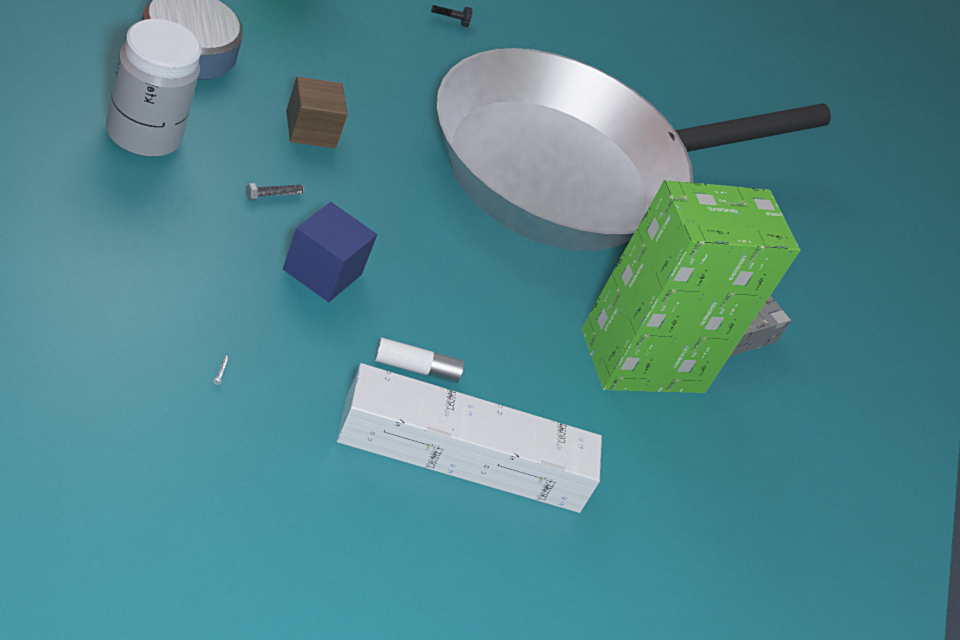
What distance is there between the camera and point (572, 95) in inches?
55.71

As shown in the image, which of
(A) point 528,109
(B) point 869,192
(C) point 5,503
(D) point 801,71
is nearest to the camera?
(C) point 5,503

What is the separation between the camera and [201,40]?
126.4 centimetres

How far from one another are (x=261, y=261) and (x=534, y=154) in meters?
0.312

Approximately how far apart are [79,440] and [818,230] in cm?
74.8

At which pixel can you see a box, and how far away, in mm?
[688, 287], 1113 mm

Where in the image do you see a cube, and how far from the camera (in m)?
(316, 112), 1.247 m

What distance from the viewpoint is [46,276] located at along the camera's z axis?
3.546ft

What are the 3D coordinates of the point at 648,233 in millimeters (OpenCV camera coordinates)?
(126, -65, 1131)

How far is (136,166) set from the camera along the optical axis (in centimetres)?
118.7

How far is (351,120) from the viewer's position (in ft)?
4.310

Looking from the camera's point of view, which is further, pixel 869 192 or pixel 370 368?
pixel 869 192

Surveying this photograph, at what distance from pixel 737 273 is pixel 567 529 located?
0.227 metres

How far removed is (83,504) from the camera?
96.2 cm

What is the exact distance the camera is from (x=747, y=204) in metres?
1.126

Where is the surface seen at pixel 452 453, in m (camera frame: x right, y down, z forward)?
(-0.019, 0.094, 1.061)

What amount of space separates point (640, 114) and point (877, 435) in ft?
1.213

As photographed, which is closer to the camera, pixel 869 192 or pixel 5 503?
pixel 5 503

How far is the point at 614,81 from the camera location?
140.9cm
